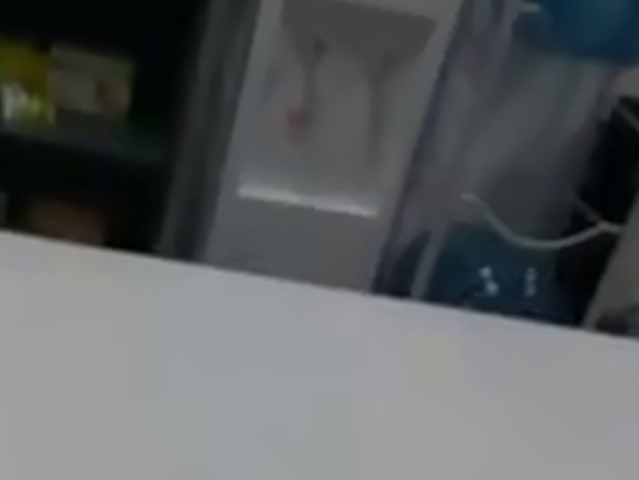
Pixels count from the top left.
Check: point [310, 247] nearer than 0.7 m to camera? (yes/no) no
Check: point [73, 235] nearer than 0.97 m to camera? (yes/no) no
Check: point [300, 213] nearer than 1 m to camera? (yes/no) no
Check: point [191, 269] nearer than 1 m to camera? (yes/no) yes
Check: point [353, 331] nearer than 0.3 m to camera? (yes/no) no
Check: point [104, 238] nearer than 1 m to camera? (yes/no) no
